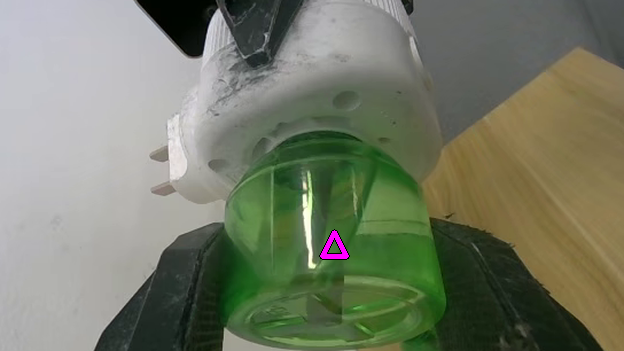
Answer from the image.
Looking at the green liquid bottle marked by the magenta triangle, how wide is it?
~1.5 inches
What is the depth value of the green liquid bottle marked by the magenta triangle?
~2.9 inches
